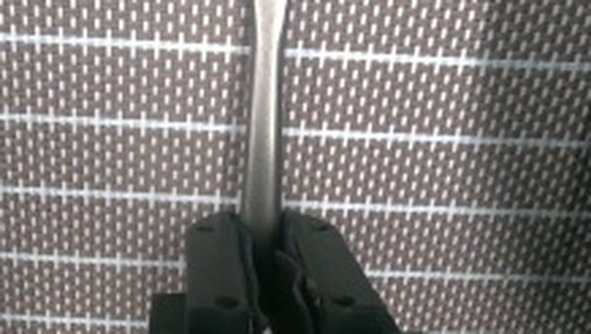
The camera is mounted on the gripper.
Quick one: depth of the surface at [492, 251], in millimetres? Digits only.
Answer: 115
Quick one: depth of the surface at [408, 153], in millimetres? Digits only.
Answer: 107
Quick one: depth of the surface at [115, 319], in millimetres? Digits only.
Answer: 109
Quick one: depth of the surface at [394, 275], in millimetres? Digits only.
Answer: 114
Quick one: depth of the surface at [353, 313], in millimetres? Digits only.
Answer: 74
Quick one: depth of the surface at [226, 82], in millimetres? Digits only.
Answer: 97
